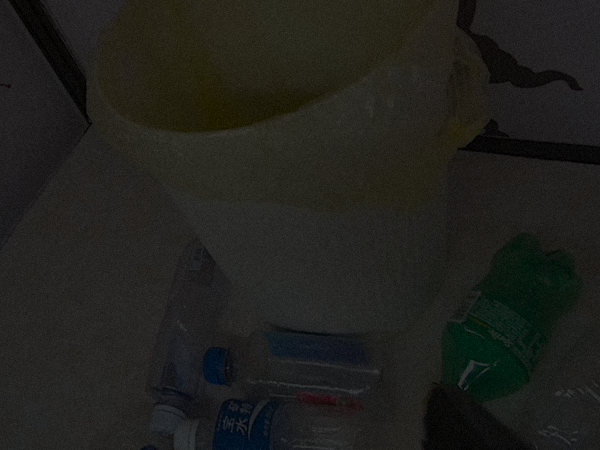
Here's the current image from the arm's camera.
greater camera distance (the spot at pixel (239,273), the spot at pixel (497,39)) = The spot at pixel (497,39)
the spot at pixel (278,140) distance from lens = 29.0 centimeters
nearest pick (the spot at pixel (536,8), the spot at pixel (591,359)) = The spot at pixel (591,359)
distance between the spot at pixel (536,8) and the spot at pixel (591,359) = 29.3 centimeters
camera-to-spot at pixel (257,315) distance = 57.5 centimeters
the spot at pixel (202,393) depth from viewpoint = 52.2 centimeters
